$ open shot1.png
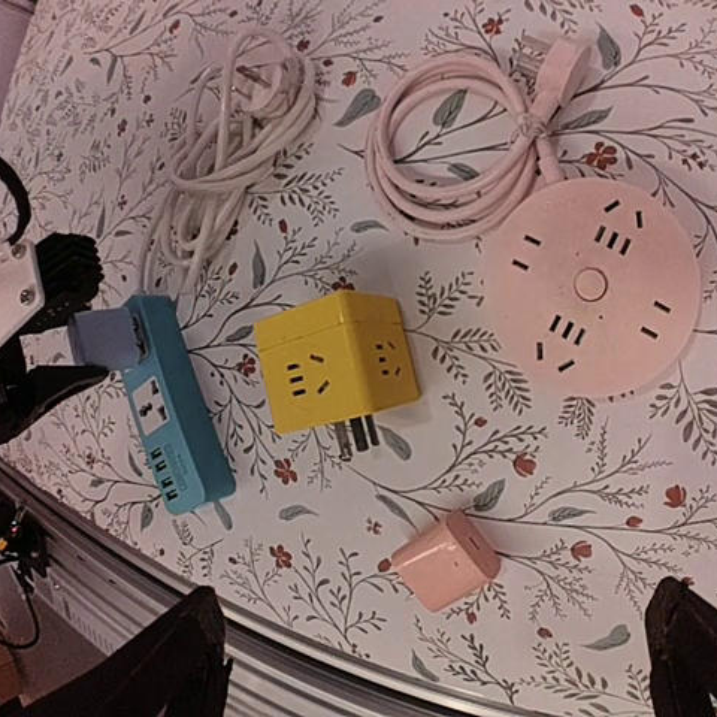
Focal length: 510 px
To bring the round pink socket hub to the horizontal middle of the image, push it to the left.
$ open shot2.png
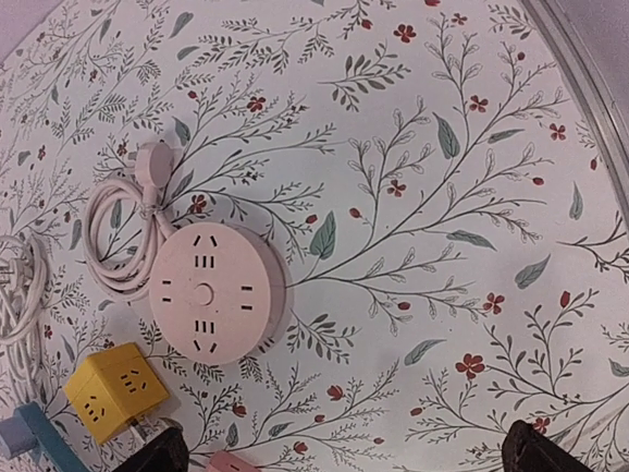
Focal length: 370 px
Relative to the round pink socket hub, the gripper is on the right.
